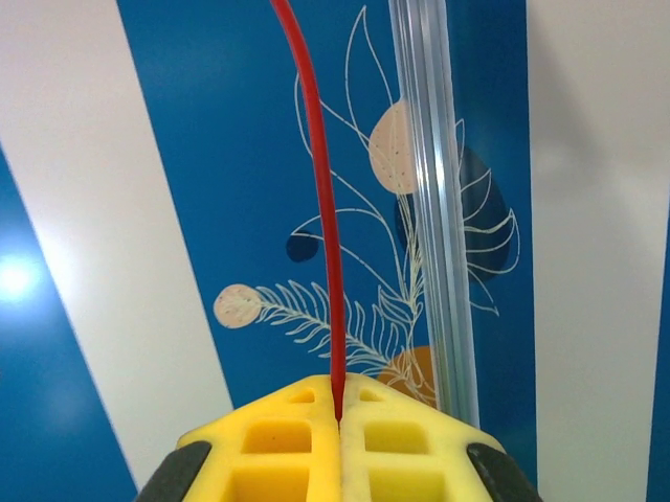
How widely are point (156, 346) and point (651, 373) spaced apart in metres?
0.431

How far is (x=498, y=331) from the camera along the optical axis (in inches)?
17.28

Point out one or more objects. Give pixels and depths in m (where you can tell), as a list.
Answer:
- red cable (325, 209)
- metal frame post (429, 209): 0.461 m

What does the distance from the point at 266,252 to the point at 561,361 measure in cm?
29.9

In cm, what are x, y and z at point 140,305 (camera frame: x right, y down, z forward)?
(-19.5, 5.6, 41.5)

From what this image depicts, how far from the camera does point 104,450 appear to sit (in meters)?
0.439

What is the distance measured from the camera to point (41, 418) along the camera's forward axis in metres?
0.413

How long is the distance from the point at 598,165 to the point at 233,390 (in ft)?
1.345

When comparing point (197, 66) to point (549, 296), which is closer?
point (549, 296)

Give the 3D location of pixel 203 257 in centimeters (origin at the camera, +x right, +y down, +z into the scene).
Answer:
(-13.2, 0.7, 42.1)

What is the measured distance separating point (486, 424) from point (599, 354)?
23.6 cm

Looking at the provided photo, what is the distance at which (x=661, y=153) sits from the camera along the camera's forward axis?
9.49 inches

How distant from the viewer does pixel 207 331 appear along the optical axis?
440 mm

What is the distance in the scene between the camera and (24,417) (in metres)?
0.408

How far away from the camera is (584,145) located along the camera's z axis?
28.8 centimetres

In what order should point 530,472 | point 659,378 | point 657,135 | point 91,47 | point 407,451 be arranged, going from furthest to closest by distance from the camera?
point 530,472 → point 91,47 → point 659,378 → point 657,135 → point 407,451

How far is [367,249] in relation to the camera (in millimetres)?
470

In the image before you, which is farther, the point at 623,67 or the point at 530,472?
the point at 530,472
